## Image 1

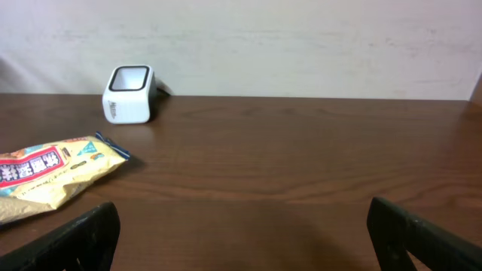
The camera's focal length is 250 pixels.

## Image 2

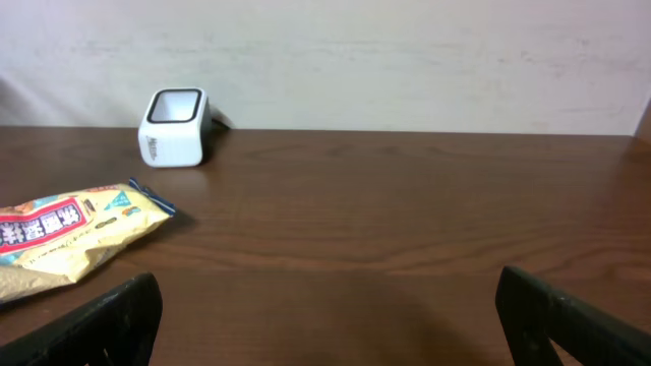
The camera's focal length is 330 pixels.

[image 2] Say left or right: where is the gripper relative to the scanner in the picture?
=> right
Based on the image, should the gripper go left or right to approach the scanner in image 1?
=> left
